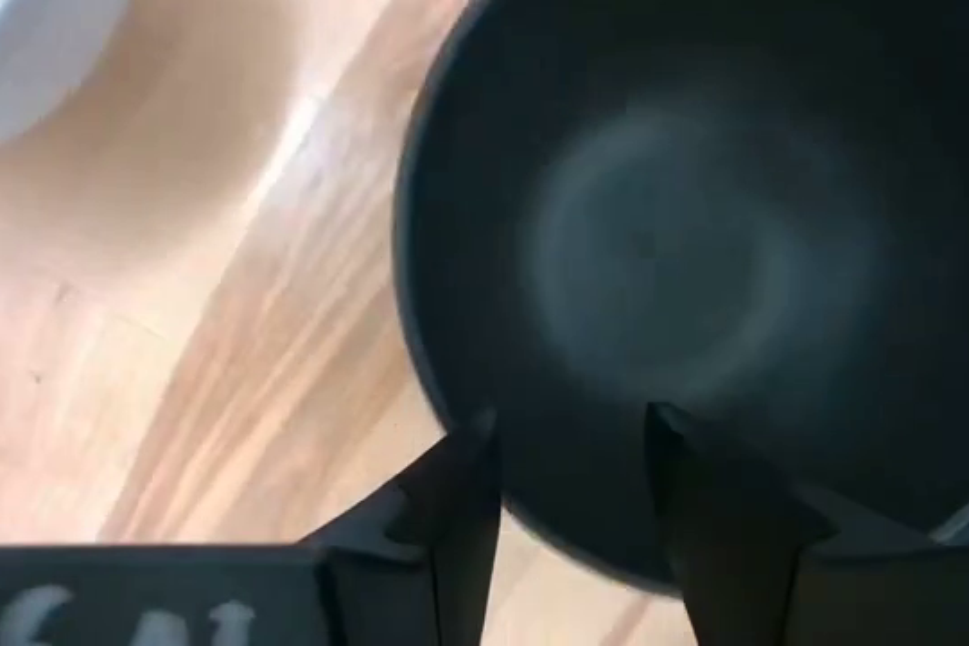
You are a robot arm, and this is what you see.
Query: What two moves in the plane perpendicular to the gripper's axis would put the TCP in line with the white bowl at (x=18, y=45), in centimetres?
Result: 10.7 centimetres left, 6.9 centimetres up
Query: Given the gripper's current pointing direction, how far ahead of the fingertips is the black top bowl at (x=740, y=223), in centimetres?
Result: ~8.8 centimetres
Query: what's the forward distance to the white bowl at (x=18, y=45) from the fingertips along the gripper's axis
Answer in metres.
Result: ~0.027 metres
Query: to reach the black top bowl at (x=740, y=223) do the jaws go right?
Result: Yep
